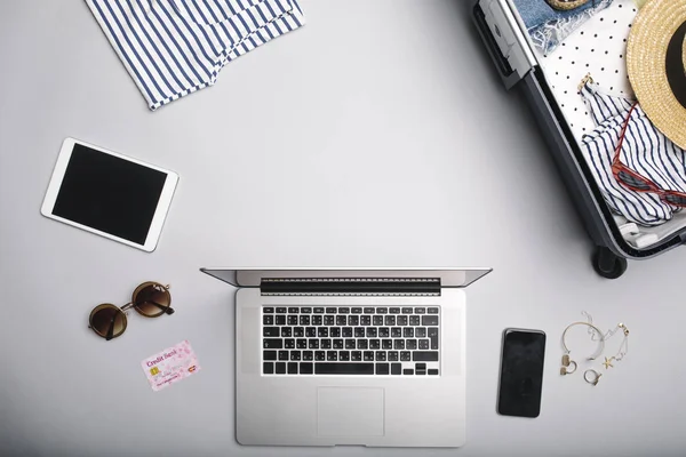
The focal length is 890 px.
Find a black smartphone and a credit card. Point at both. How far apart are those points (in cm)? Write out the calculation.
Black smartphone: pixel (521, 373), depth ≈ 142.9 cm
Credit card: pixel (170, 366), depth ≈ 143.6 cm
Gap across the image ≈ 56.4 cm
Depth gap = 143.6 - 142.9 = 0.7 cm
Straight-line distance = sqrt(gap across the image^2 + depth gap^2) = sqrt(56.4^2 + 0.7^2) = 56.4 cm
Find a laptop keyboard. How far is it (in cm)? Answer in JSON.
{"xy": [351, 341], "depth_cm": 141.5}
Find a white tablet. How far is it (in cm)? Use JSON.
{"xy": [110, 194], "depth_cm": 141.8}
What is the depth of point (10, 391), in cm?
144.6
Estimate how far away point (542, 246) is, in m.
1.43
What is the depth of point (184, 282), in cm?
143.3
